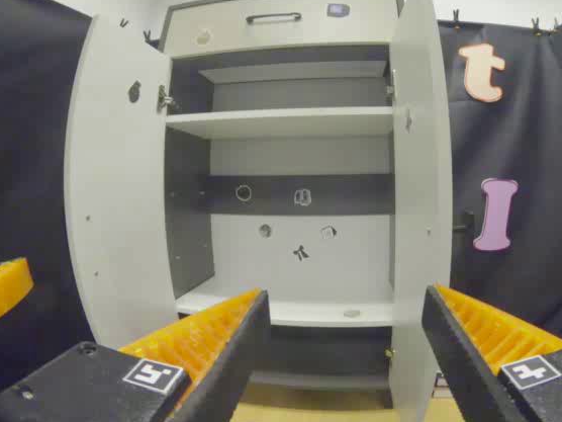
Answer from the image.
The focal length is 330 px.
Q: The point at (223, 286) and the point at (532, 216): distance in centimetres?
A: 105.8
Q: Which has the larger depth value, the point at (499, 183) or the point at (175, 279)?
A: point at (499, 183)
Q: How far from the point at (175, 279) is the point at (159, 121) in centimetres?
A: 38.1
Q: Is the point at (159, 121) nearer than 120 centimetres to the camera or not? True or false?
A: true
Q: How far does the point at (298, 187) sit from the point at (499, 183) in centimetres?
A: 71.7
